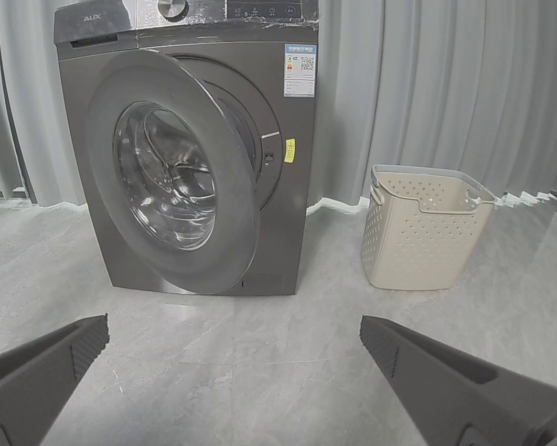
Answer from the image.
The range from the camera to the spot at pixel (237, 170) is 13.8 inches.
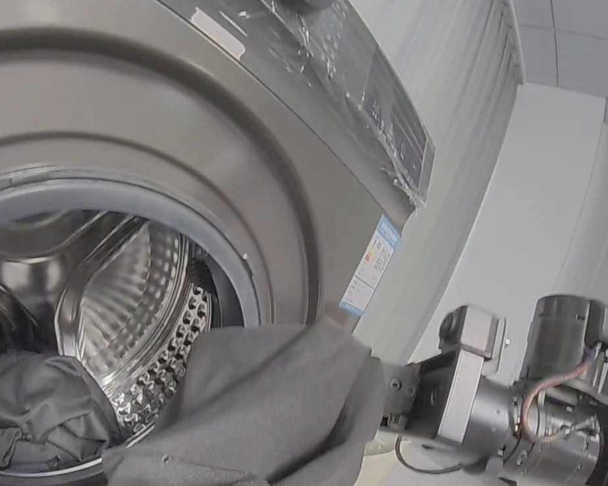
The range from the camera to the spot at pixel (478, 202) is 97.4 inches.
